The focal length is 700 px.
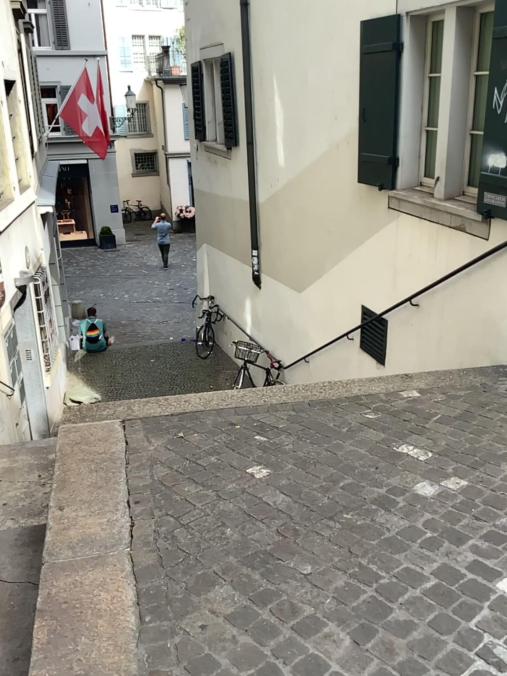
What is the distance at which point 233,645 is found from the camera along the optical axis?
210 cm

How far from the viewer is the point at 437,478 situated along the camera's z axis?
9.97ft

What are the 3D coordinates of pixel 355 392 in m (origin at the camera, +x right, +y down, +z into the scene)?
(0.60, 0.32, 4.07)

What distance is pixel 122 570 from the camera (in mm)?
2502

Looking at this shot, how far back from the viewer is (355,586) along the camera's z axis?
2339 millimetres

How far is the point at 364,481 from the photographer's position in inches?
120

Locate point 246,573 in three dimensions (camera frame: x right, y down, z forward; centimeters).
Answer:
(-2, 83, 244)

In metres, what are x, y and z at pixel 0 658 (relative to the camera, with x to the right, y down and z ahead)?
(-0.97, 1.23, 2.65)

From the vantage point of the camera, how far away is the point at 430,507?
9.20ft

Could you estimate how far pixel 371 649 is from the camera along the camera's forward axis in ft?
6.74

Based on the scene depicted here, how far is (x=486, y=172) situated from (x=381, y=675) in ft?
11.7

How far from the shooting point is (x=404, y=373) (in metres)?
4.52

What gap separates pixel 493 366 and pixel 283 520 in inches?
88.9

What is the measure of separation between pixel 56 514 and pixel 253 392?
1553 millimetres

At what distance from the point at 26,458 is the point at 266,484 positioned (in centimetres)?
247

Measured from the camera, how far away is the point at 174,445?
3521mm
